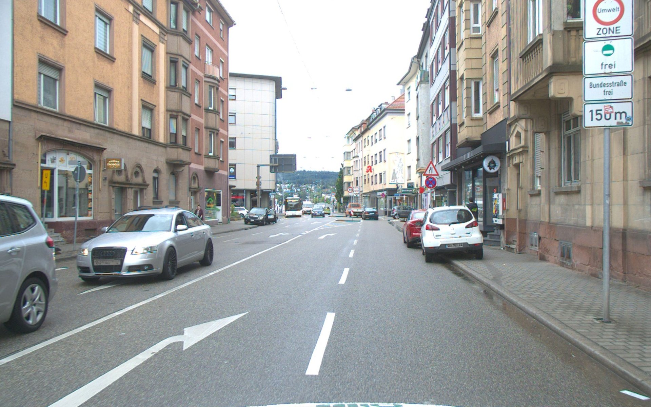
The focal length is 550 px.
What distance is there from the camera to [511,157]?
18532 millimetres

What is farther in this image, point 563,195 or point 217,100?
point 217,100

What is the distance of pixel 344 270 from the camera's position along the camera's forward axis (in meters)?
13.5

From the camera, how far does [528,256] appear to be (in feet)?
51.8

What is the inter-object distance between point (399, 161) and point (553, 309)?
69625 mm

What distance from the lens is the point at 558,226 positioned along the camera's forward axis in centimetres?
1349

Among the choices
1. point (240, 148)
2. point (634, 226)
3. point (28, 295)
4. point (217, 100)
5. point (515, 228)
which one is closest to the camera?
point (28, 295)

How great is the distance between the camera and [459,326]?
23.8ft

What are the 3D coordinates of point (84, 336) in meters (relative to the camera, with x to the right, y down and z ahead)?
(-2.87, 1.52, 6.39)

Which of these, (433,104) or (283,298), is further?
(433,104)

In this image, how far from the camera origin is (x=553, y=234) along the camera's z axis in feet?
45.7

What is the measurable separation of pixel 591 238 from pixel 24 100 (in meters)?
18.3

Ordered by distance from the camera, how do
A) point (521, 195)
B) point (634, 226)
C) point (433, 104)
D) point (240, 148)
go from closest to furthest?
point (634, 226)
point (521, 195)
point (433, 104)
point (240, 148)

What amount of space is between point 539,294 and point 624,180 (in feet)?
9.61

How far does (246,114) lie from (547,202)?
60.9 metres

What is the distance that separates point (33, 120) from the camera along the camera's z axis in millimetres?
19708

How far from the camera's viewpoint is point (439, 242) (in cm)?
1551

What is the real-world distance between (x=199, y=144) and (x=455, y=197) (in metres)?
18.4

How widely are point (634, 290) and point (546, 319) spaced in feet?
10.4

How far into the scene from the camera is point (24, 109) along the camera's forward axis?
1913 cm

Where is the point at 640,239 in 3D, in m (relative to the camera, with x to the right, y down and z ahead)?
(5.60, 0.67, 9.89)

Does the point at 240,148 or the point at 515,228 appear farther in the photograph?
the point at 240,148

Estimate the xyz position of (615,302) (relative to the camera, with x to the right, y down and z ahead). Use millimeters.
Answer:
(4400, 1501, 8447)
